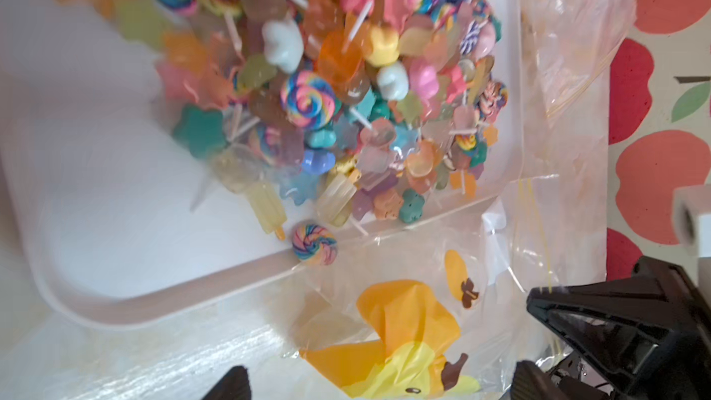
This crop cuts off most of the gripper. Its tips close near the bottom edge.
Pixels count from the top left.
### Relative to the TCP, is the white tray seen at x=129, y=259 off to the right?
no

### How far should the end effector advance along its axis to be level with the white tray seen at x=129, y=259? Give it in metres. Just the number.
0.061

